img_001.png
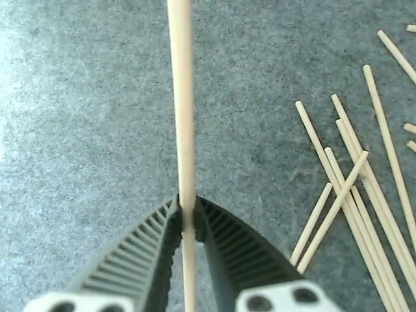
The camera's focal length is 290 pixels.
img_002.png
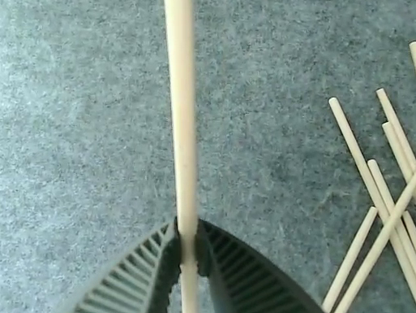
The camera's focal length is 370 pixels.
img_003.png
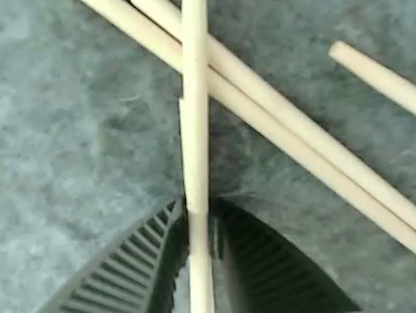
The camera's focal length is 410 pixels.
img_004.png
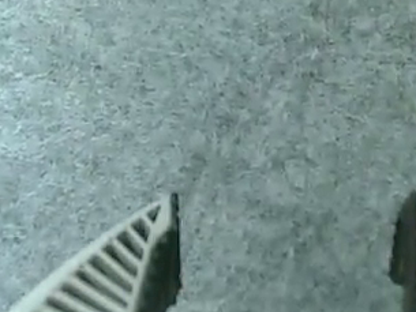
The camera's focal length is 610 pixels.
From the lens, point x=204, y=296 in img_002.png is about 22.1 centimetres away.
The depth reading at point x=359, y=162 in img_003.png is 11.3 centimetres.
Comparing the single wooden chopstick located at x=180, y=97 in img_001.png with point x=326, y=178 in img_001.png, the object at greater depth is point x=326, y=178 in img_001.png.
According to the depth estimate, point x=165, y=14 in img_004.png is 23.6 centimetres from the camera.
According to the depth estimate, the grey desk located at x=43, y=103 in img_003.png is 10.8 centimetres from the camera.
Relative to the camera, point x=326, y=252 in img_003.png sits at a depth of 12.8 centimetres.
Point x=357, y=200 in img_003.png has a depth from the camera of 11.8 centimetres.
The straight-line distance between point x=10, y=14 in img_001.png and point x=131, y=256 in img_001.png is 31.1 centimetres.
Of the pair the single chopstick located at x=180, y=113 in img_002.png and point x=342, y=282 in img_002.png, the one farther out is point x=342, y=282 in img_002.png.
